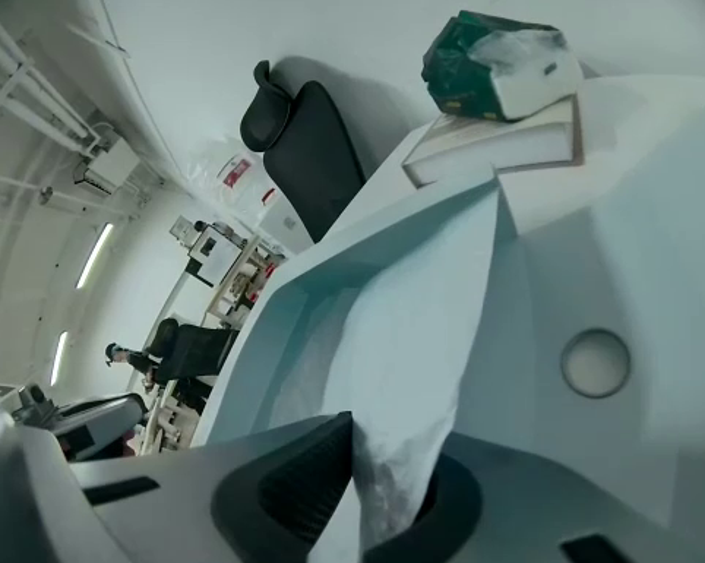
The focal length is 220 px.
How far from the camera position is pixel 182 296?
4.76 metres

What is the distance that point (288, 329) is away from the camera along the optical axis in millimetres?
198

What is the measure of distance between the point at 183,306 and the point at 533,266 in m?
6.46

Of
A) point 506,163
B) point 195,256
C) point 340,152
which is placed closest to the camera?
point 506,163

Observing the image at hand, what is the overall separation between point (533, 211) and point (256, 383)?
25.4cm

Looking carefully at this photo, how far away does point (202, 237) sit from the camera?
229.8cm

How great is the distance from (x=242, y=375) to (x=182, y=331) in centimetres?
175.0

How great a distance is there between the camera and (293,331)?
201mm

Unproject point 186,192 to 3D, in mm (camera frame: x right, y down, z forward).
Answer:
(-3682, -2102, 4245)

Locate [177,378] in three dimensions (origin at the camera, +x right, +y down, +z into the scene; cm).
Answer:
(-114.1, 59.0, 113.5)

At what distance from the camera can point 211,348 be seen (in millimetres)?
1385

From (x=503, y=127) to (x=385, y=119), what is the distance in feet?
1.52

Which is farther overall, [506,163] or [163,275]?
[163,275]

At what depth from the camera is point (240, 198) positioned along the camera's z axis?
1.15m

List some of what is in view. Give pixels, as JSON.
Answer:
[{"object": "paper", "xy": [400, 325]}]

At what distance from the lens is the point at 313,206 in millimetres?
803

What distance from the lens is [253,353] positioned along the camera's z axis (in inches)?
6.74

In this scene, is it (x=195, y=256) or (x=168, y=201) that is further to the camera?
(x=168, y=201)
